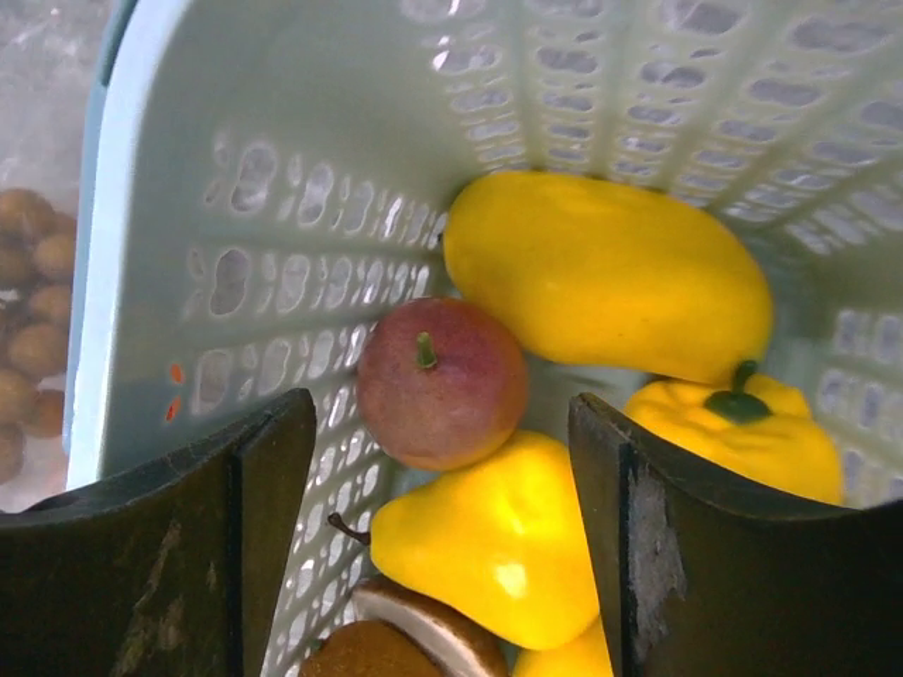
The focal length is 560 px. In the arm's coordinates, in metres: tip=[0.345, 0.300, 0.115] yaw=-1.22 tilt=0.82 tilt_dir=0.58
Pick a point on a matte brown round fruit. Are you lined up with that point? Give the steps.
Matte brown round fruit: at (440, 370)
Spot straight below the gripper: (470, 381)
Error right in the image ≈ -0.009 m
Error up in the image ≈ 0.003 m
Image right, in the arm's axes = (cos(yaw), sin(yaw)) = (cos(-1.22), sin(-1.22)) = (0.344, -0.939)
Image up, in the arm's axes = (-sin(yaw), cos(yaw)) = (0.939, 0.344)
Move = error right × image right + error up × image up = -0.009 × (0.344, -0.939) + 0.003 × (0.939, 0.344) = (0.000, 0.009) m
Target = tip + move = (0.345, 0.300) + (0.000, 0.009) = (0.345, 0.309) m
Distance to move = √(0.000² + 0.009²) = 0.009 m
Lined up (within 0.02 m)? 0.009 < 0.02, so yes
